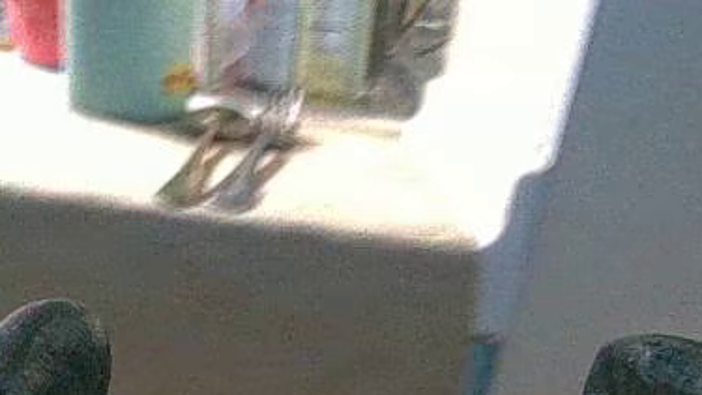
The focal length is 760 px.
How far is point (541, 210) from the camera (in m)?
0.274
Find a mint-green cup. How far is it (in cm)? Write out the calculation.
Pixel: (120, 62)
Endpoints: (67, 43), (192, 45)
Span in the image = sqrt((192 - 67)^2 + (45 - 43)^2) = 125 px
True span: about 6.8 cm
Depth = focal length * true span / span in the image = 760 * 6.8 / 125 = 41.3 cm
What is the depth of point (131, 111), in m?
0.419
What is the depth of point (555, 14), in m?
0.264
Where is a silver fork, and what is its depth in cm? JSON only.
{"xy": [279, 118], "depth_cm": 46.3}
